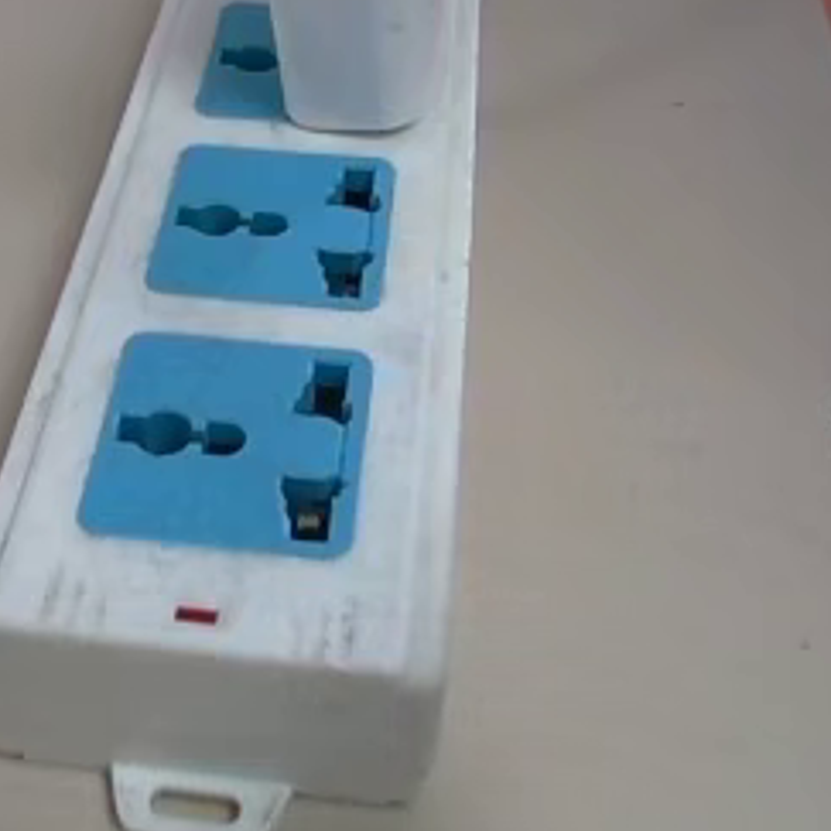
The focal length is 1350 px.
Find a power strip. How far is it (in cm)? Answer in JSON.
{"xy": [206, 596], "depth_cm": 15.2}
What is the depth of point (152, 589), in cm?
15.3
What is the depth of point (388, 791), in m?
0.164
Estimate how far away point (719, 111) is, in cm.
25.3
